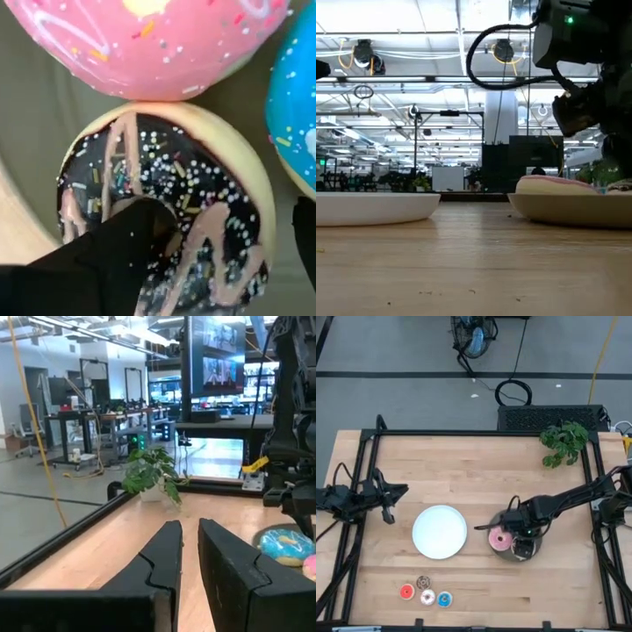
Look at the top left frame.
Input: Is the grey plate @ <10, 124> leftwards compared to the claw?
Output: Yes
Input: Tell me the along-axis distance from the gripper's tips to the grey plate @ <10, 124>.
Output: The grey plate @ <10, 124> is 0.034 m ahead.
